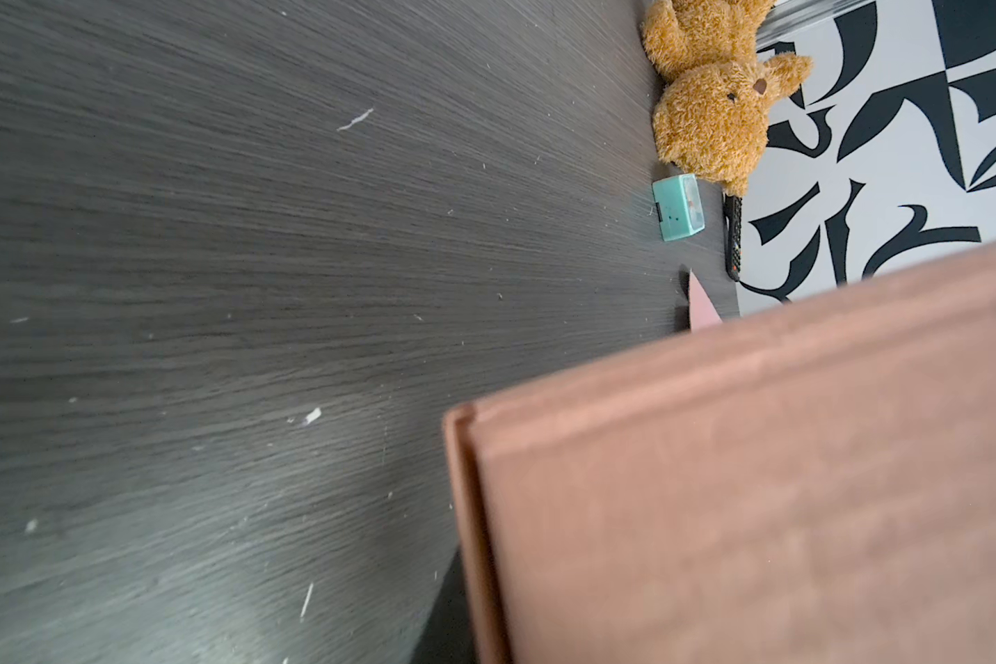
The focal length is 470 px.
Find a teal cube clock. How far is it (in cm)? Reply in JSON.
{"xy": [677, 191], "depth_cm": 47.8}
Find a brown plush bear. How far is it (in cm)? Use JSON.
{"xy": [700, 26], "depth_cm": 53.4}
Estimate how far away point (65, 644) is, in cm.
11.5
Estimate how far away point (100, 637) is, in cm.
11.9
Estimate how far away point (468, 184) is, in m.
0.257
